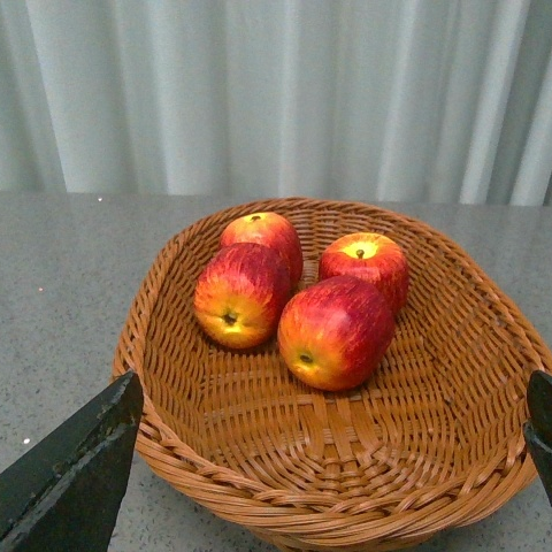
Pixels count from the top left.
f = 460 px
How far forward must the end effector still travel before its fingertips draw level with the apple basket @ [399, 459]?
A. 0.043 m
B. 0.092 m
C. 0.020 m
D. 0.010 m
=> B. 0.092 m
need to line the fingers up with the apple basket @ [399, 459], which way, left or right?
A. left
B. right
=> B. right
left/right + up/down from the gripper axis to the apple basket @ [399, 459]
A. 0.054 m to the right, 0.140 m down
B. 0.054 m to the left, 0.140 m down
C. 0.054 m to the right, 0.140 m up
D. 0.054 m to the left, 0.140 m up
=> A. 0.054 m to the right, 0.140 m down
